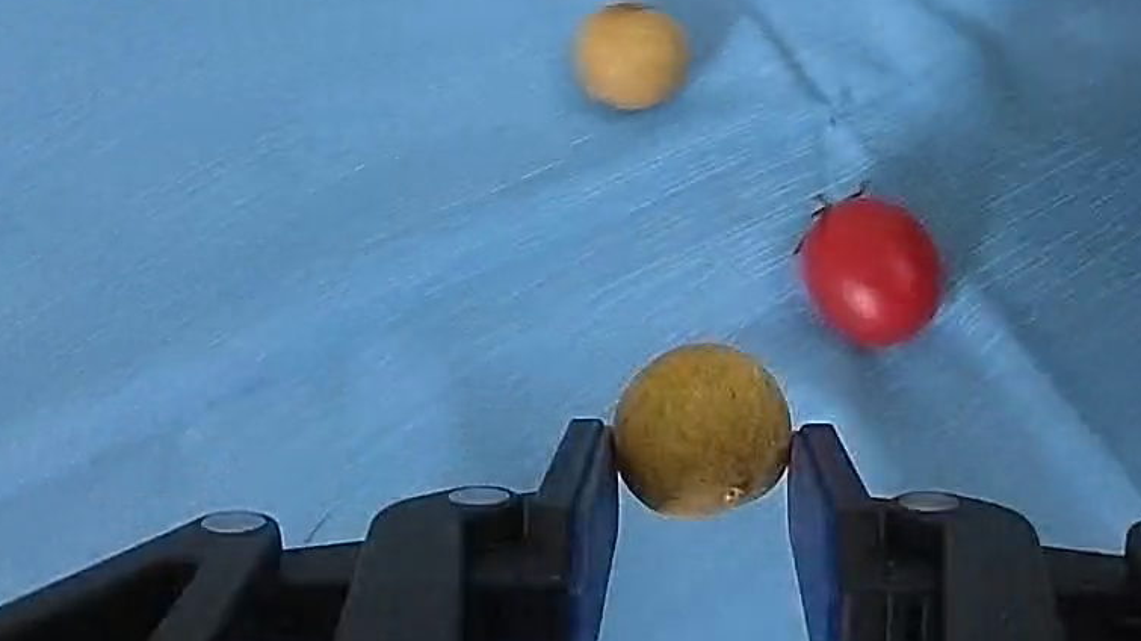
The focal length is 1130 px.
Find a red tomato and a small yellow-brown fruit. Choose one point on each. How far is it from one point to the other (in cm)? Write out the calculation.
Red tomato: at (869, 262), depth ≈ 23.1 cm
Small yellow-brown fruit: at (701, 425), depth ≈ 13.2 cm
Difference in the image plane ≈ 3.6 cm
Depth difference = 23.1 - 13.2 = 9.9 cm
Distance = √(difference in the image plane² + depth difference²) = √(3.6² + 9.9²) = 10.5 cm
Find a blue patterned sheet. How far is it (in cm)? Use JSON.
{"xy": [62, 126], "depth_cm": 25.5}
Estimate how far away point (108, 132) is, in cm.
25.6
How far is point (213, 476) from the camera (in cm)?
21.0
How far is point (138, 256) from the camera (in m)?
0.237
